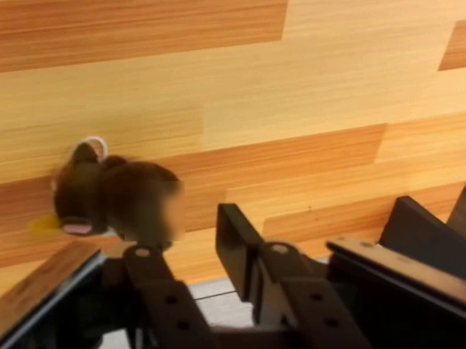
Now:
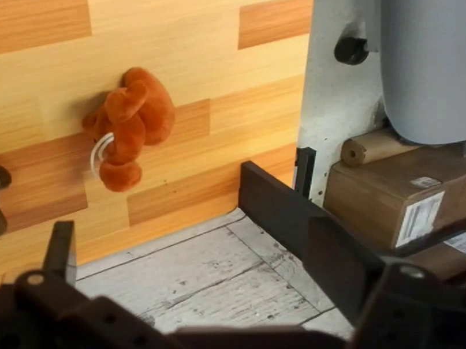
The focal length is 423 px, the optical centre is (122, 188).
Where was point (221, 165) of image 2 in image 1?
[375, 197]
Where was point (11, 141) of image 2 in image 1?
[163, 148]
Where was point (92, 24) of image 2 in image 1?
[284, 27]
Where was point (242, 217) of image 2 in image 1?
hidden
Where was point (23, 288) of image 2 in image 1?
on the gripper
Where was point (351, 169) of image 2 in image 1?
hidden
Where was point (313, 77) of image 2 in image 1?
hidden
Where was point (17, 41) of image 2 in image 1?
[198, 39]
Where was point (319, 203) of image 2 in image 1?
hidden
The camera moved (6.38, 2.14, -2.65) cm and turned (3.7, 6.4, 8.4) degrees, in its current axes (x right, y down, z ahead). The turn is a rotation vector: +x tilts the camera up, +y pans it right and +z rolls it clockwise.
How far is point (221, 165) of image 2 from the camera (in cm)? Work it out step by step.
Match in image 1: (375, 197)
Lens distortion: small
Corrected for the turn = (375, 197) rotated by (-3.7, -6.4, -8.4) degrees = (316, 191)
Shift in x = 316 − 221 = 95 px
Pixels from centre = 316 − 122 = 194 px
Depth = (focal length × move right − pixels from centre × move ahead) / shift = (423 × 6.38 − 194 × (-2.65)) / 95 = (2698.74 − (-514.1)) / 95 = 3212.84 / 95 = 33.8 cm
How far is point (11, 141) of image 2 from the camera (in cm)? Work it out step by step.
Match in image 1: (163, 148)
Lens distortion: small
Corrected for the turn = (163, 148) rotated by (-3.7, -6.4, -8.4) degrees = (111, 173)
Shift in x = 111 − 11 = 100 px
Pixels from centre = 111 − 122 = -11 px
Depth = (focal length × move right − pixels from centre × move ahead) / shift = (423 × 6.38 − (-11) × (-2.65)) / 100 = (2698.74 − 29.15) / 100 = 2669.59 / 100 = 26.7 cm
